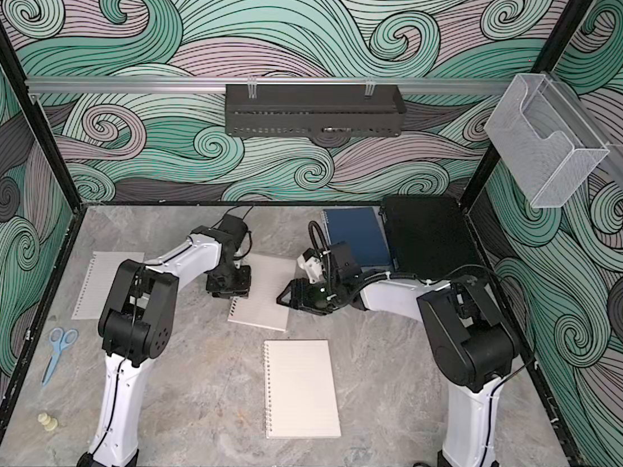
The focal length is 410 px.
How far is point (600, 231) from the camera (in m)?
0.80
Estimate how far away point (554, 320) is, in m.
0.92
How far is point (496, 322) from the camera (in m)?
0.55
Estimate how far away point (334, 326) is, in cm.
97.7
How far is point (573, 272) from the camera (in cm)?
87.1
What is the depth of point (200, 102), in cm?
102.3
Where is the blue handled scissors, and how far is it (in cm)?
(61, 339), 94.4 cm
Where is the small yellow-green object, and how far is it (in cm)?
(49, 423), 80.6 cm
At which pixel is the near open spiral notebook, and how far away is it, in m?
(300, 401), 0.851 m
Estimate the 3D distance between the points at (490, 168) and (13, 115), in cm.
123.9
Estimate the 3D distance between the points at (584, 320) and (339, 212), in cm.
61.5
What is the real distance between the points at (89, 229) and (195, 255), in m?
0.62
